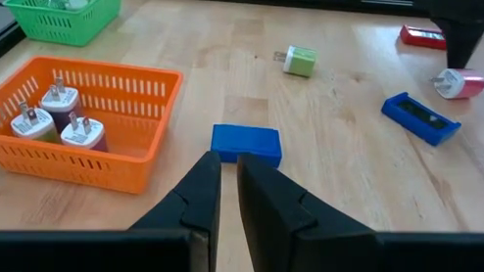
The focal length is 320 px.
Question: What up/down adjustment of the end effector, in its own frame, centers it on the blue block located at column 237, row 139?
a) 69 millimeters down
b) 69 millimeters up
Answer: a)

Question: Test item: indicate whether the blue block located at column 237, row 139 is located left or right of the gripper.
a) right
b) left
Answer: a)

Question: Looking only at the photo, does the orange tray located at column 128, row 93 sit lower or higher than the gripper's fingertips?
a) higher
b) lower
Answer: a)

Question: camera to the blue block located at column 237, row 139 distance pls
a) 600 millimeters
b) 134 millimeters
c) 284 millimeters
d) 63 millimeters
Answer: c)

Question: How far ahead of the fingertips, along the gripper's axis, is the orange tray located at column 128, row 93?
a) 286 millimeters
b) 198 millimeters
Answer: b)

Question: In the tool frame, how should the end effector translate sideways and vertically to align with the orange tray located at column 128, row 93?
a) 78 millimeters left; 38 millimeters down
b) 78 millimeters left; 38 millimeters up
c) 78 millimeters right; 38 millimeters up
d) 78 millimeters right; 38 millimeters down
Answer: a)

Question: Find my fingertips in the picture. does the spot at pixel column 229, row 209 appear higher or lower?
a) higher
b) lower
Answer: b)

